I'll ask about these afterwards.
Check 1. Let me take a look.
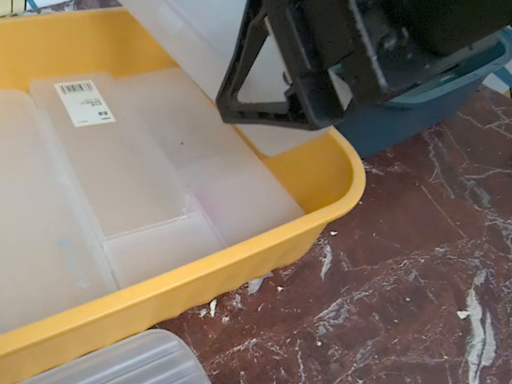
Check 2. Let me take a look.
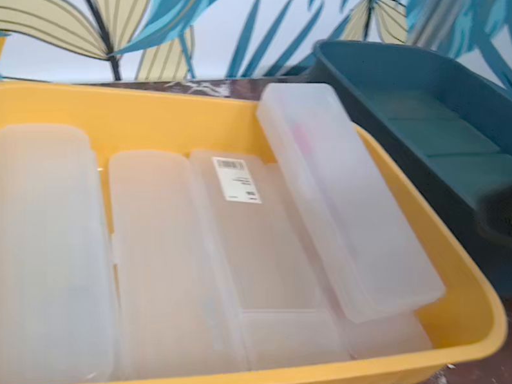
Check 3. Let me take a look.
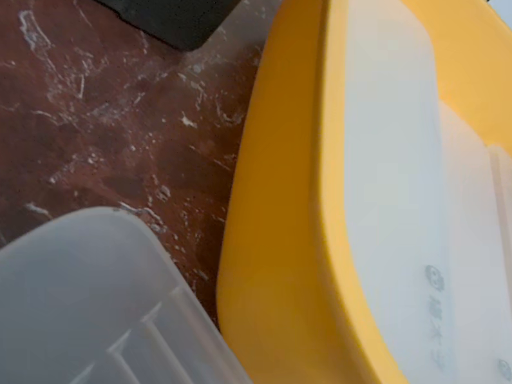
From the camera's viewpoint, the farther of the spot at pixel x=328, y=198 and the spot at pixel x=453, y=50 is the spot at pixel x=453, y=50.
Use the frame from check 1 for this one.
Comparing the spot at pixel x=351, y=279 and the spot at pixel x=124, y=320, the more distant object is the spot at pixel x=351, y=279.
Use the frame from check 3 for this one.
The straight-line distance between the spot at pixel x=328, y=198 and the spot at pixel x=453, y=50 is 22.3 centimetres.
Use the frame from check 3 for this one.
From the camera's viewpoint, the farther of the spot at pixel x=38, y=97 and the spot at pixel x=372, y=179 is the spot at pixel x=372, y=179.
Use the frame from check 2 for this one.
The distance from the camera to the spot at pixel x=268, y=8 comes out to 62.9 centimetres.
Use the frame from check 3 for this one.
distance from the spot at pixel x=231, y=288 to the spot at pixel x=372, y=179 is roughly 7.0 centimetres
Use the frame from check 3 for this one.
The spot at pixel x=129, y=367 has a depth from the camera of 12.6 centimetres.
